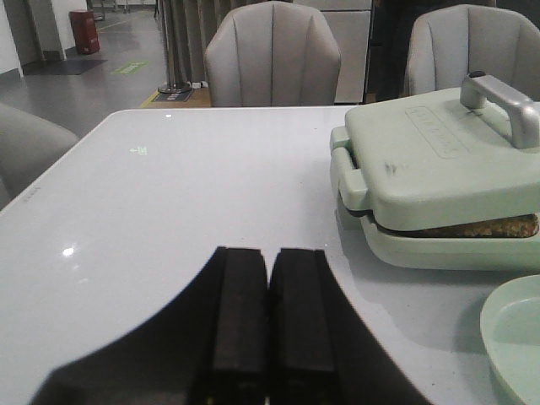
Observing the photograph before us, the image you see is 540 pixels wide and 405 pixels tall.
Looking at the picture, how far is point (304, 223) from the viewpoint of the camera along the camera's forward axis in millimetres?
497

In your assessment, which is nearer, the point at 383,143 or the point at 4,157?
the point at 383,143

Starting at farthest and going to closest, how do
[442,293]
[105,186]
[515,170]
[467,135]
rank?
[105,186]
[467,135]
[442,293]
[515,170]

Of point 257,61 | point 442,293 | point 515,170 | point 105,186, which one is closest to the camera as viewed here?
point 515,170

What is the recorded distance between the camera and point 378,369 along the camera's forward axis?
0.072 m

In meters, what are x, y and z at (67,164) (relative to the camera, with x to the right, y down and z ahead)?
(-0.317, -0.032, 0.655)

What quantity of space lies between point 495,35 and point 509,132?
99.3 cm

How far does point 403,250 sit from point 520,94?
0.179 meters

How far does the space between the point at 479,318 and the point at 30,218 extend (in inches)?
19.78

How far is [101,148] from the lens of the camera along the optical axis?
714 mm

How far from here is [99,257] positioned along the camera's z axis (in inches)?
17.46

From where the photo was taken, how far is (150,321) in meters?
0.078

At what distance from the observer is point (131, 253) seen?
0.449 m

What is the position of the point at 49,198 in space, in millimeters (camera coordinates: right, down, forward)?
(-295, 18, 560)

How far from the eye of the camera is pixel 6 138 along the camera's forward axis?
26.80 inches

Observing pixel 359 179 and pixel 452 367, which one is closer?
pixel 452 367

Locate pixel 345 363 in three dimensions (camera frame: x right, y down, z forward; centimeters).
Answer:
(1.3, 3.1, 7.2)

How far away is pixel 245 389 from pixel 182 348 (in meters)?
0.013

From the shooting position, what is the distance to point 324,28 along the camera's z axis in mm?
1336

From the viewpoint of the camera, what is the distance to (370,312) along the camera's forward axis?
1.200 ft

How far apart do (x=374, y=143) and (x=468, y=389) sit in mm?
241

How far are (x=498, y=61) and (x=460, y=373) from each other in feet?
3.785

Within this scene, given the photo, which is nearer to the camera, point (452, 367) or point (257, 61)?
point (452, 367)
